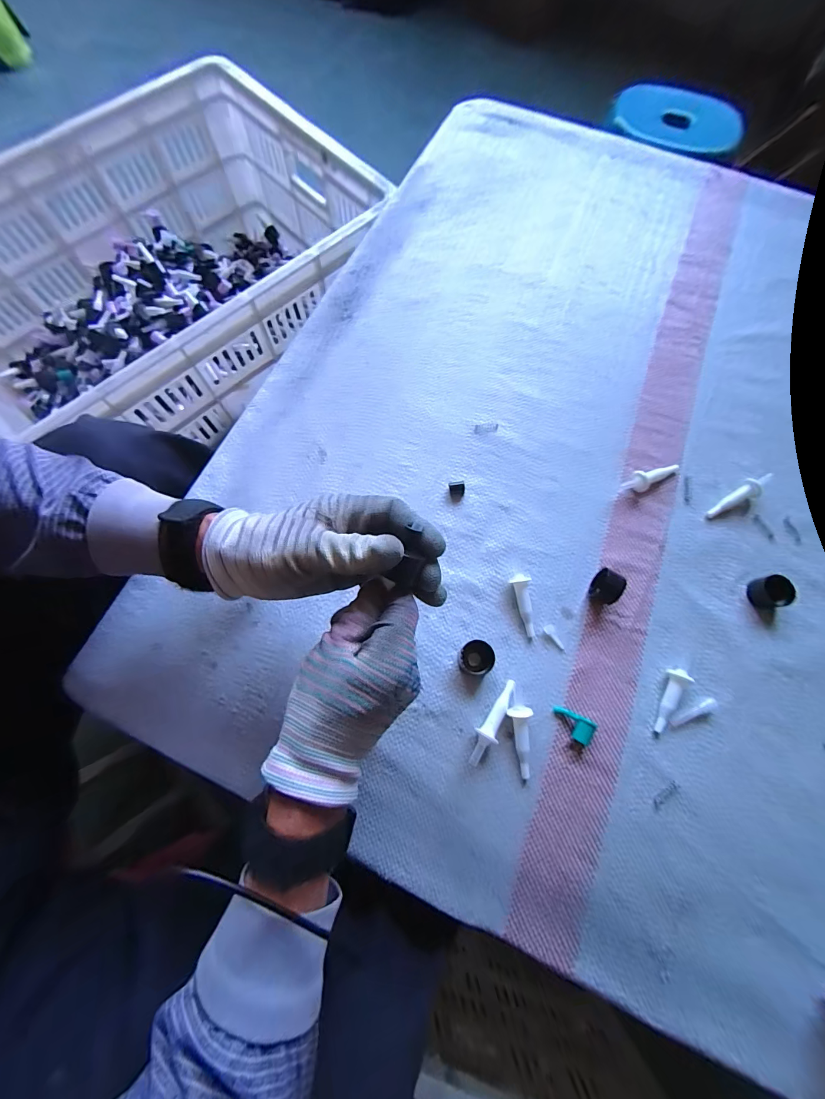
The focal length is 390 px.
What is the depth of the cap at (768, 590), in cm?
37.2
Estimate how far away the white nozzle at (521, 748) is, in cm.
33.2
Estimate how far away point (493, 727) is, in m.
0.328
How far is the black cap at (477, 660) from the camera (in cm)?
35.2
